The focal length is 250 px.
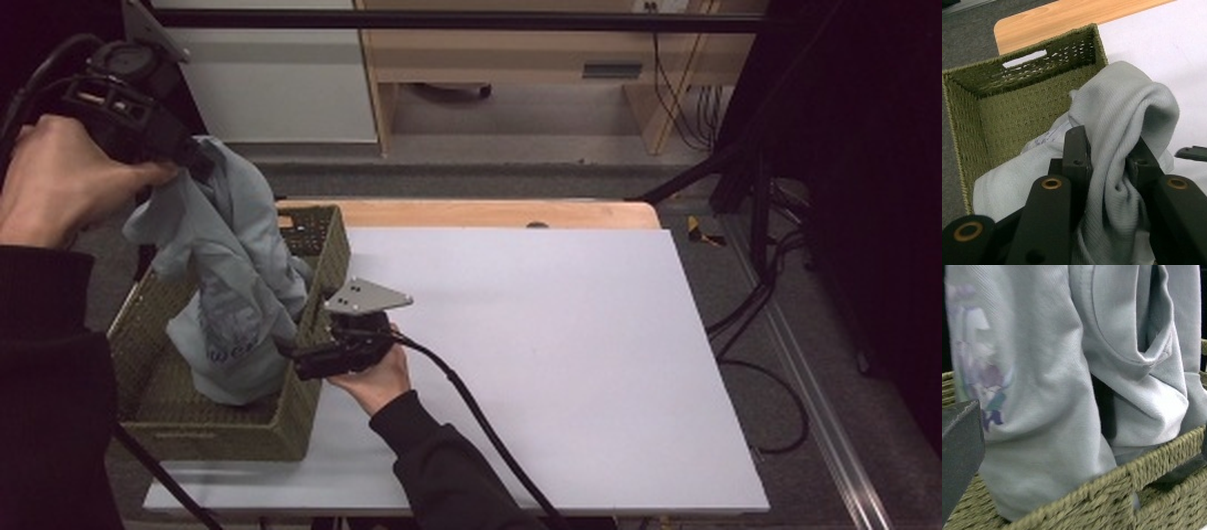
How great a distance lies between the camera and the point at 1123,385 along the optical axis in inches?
5.89

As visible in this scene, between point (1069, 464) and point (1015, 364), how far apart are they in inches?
2.55

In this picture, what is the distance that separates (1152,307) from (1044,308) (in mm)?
64

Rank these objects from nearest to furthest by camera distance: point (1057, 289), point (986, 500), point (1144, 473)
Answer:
point (1057, 289) < point (1144, 473) < point (986, 500)

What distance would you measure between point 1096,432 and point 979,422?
2.76 inches

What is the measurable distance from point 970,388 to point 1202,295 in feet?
4.460

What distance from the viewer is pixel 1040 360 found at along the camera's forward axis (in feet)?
0.442

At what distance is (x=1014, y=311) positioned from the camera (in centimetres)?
12.9

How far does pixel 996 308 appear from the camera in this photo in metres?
0.126

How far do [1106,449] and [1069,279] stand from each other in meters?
0.098

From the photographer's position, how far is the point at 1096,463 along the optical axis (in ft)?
0.480

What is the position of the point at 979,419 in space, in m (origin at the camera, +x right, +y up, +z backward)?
(-0.036, -0.009, -0.097)

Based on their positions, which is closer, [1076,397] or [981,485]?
[1076,397]

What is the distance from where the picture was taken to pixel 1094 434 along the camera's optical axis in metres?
0.144

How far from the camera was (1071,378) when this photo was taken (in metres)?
0.133

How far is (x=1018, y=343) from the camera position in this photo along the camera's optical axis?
0.134m

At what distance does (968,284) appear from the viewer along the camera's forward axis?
4.86 inches

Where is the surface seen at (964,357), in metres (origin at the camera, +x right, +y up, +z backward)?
(-0.060, 0.022, -0.136)

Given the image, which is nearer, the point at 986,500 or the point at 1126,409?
the point at 1126,409

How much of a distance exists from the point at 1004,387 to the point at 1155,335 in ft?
0.302

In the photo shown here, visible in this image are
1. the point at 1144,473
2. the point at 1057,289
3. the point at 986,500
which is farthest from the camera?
the point at 986,500

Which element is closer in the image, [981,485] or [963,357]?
[963,357]

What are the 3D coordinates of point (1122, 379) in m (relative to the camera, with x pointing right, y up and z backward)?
(0.028, 0.011, -0.149)
